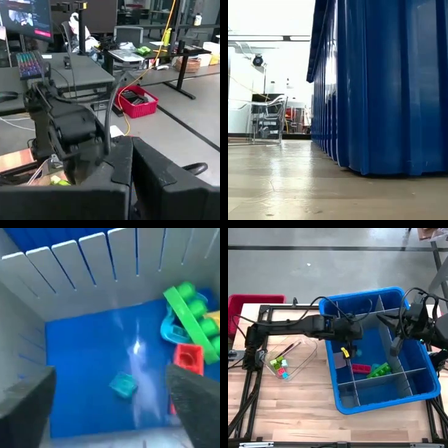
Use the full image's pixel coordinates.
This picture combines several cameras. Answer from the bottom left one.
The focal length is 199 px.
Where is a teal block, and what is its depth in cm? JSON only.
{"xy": [123, 385], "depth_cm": 31.7}
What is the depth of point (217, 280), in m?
0.314
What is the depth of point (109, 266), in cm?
26.7
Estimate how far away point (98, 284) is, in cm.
30.2
